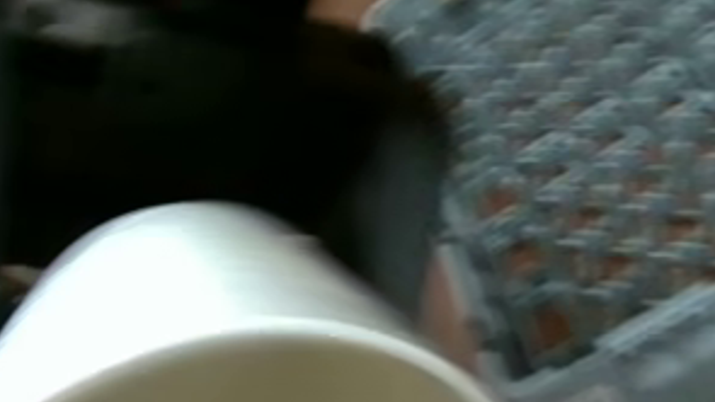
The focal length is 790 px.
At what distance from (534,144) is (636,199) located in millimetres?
119

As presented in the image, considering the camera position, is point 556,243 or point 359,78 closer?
point 359,78

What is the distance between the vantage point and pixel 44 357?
8.0 centimetres

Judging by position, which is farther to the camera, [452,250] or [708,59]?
[708,59]

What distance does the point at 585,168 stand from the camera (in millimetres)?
619

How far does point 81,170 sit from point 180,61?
0.112 ft

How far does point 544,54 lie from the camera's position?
724 millimetres

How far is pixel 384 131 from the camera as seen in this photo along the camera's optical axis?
0.161 meters

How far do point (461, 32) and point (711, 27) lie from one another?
264 mm

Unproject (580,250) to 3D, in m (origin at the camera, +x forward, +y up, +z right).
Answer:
(0.578, -0.037, 0.168)

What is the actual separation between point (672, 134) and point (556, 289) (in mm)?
150

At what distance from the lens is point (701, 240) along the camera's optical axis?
0.526 meters

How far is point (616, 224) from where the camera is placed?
57.3cm

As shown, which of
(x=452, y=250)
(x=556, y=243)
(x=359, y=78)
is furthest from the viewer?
(x=556, y=243)

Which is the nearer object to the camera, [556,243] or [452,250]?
[452,250]

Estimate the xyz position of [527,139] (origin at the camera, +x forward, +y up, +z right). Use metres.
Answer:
(0.677, 0.053, 0.149)

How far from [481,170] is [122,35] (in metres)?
0.558

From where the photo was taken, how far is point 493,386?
1.469ft

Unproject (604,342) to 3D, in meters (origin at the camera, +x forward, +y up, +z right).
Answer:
(0.420, -0.078, 0.136)

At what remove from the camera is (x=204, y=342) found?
7.3cm

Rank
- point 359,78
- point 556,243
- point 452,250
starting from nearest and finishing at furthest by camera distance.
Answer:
point 359,78 < point 452,250 < point 556,243

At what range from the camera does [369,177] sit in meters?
0.161

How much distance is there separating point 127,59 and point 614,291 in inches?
17.96
